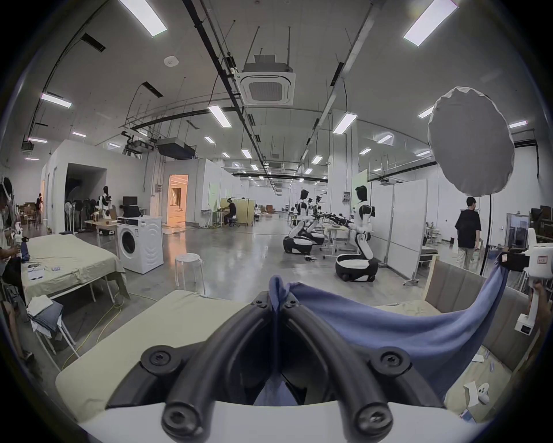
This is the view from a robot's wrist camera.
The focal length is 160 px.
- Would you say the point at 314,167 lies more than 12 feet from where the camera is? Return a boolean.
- True
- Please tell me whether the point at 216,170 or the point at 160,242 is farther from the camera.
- That's the point at 216,170.
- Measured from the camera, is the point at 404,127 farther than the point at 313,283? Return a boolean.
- True
